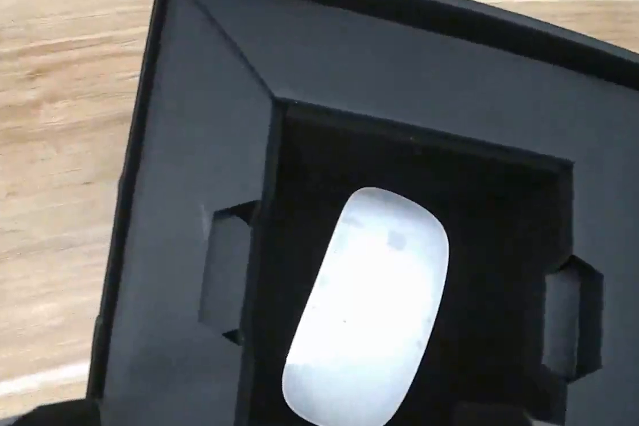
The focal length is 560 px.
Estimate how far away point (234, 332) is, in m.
0.187
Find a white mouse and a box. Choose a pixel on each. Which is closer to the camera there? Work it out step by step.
White mouse: at (367, 308), depth ~ 23.9 cm
Box: at (184, 85), depth ~ 18.5 cm
Comparison: 18.5 < 23.9
Answer: box
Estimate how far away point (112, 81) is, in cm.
32.7
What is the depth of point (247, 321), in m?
0.196
